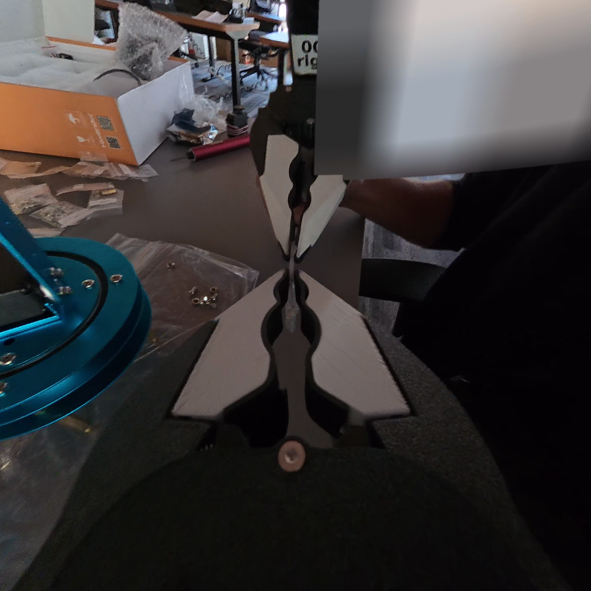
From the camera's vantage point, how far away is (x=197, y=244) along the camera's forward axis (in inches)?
11.50

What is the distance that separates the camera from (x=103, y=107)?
1.074 feet

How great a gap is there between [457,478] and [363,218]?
1.215 ft

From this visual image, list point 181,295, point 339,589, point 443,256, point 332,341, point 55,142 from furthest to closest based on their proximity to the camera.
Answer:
1. point 443,256
2. point 55,142
3. point 181,295
4. point 332,341
5. point 339,589

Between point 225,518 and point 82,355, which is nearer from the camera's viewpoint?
point 225,518

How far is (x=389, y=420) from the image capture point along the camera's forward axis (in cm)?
6.3

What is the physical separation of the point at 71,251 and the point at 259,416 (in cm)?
17.8

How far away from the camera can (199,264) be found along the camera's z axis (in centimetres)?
27.3

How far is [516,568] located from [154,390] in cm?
8.1

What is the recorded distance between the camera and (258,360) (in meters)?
0.08

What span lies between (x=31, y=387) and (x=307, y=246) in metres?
0.15

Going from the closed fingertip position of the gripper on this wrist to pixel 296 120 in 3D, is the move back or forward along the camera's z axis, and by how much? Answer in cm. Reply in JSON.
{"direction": "forward", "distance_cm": 3.7}

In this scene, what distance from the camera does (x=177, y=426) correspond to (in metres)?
0.06

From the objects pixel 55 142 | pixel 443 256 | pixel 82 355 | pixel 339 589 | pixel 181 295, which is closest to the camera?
pixel 339 589

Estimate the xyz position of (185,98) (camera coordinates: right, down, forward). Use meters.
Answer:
(-0.224, -0.402, 0.506)

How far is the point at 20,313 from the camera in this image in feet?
0.39

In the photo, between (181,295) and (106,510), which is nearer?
(106,510)

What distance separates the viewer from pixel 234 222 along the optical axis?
32.9 cm

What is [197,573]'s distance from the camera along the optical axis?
1.49 inches

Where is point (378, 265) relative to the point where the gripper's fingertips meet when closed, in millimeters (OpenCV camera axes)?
(145, -39, 281)

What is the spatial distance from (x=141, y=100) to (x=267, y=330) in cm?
47.8

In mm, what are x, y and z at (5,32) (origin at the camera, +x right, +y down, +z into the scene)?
(-503, -456, 430)

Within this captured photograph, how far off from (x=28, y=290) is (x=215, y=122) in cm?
55.4

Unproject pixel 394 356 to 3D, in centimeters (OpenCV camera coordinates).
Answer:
(3.2, 2.0, 8.0)

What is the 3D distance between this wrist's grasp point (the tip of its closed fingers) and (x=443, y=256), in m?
1.80

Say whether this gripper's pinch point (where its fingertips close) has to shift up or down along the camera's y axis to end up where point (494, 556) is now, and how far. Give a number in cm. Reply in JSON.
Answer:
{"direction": "down", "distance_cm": 5.6}

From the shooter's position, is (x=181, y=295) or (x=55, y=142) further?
(x=55, y=142)
